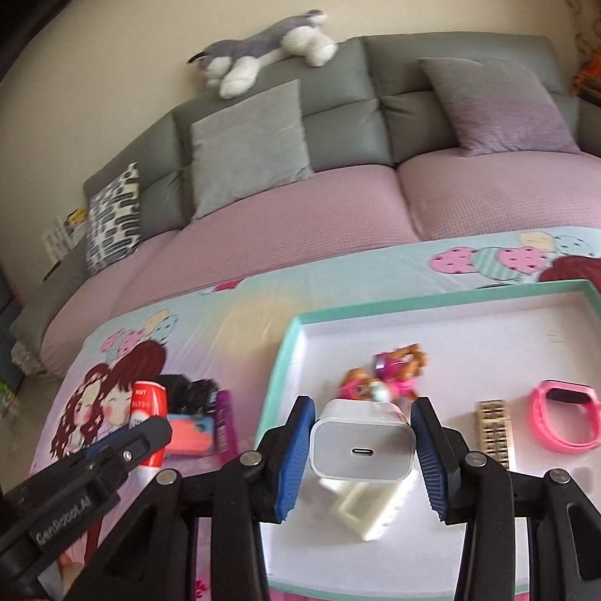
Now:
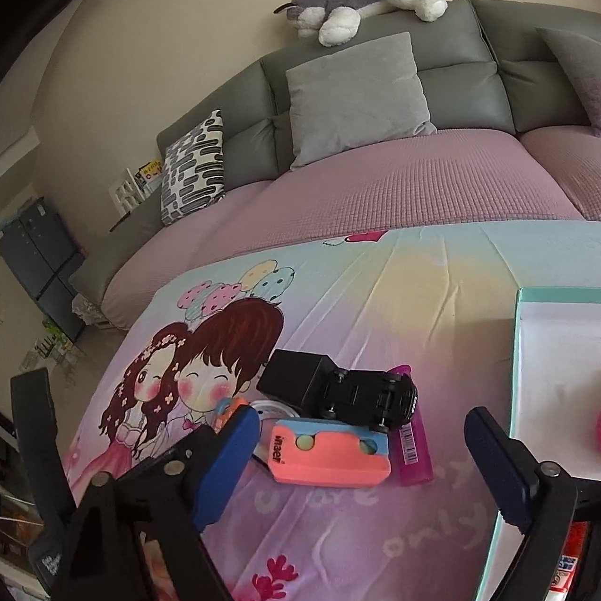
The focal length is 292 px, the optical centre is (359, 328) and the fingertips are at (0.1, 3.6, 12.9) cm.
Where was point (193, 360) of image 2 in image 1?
[112, 390]
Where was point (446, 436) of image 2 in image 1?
[246, 422]
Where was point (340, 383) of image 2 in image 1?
[189, 390]
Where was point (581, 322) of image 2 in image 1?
[355, 332]
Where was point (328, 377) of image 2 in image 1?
[183, 388]
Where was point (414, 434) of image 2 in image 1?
[226, 422]
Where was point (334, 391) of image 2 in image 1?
[185, 395]
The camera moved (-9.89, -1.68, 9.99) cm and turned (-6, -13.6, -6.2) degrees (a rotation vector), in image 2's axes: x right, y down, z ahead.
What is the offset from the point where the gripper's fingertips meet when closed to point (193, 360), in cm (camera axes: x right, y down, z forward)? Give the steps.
In image 1: (112, 390)
Lens distortion: too large to triangulate
Estimated depth ~ 28.7 cm
Right of the camera ~ -18.6 cm
Down from the camera ~ 3.6 cm
From the fingertips = (right, down, depth) - fingertips = (-18.6, 3.6, 28.7) - (0.1, 3.6, 12.9) = (-18.7, 0.0, 15.8) cm
Is that point where the fingertips would close? no
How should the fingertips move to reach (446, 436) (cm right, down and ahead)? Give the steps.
In image 1: (246, 422)
Lens distortion: too large to triangulate
Estimated depth ~ 16.3 cm
Right of the camera ~ 5.3 cm
Down from the camera ~ 6.6 cm
From the fingertips = (right, down, depth) - fingertips = (5.3, 6.6, 16.3) - (0.1, 3.6, 12.9) = (5.2, 3.0, 3.4) cm
Is that point where the fingertips would close? no
